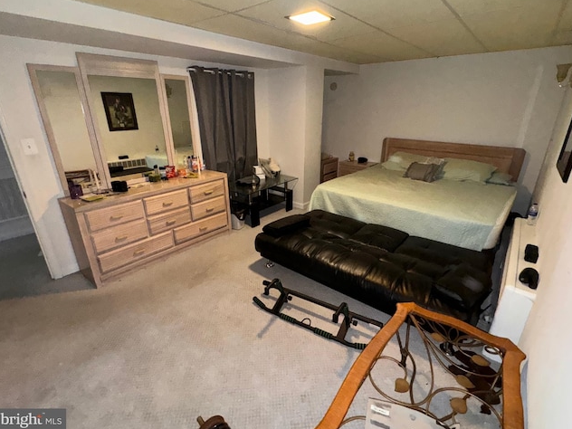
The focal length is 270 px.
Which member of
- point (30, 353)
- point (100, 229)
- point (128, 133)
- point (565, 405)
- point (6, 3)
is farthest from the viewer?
point (128, 133)

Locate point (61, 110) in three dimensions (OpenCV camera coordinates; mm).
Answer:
(-1956, -902, 2338)

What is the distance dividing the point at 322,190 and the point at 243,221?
119cm

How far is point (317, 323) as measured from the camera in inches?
79.4

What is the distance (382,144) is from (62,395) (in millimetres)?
4779

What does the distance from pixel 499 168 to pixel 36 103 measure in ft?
16.7

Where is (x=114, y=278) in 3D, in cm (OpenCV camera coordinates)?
(-161, 60, 252)

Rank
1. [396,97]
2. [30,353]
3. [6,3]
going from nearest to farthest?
[6,3] < [30,353] < [396,97]

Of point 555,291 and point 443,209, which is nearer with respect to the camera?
point 555,291

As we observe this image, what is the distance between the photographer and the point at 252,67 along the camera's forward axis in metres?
3.80

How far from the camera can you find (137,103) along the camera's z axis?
2.81 m

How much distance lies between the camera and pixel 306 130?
12.8 ft

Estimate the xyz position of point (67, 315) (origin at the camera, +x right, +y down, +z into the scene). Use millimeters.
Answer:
(-1705, 786, 2098)

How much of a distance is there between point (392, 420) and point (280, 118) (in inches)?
151

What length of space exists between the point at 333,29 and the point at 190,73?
1729mm

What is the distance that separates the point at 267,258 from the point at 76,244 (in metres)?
1.78

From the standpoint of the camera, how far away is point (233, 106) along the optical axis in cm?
367

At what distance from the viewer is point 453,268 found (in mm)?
1935

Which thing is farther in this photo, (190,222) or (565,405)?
(190,222)

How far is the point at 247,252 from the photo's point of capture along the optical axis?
2.99 metres

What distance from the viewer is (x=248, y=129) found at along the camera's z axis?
13.0 feet

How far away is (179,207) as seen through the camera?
289cm

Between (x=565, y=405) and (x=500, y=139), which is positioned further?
(x=500, y=139)
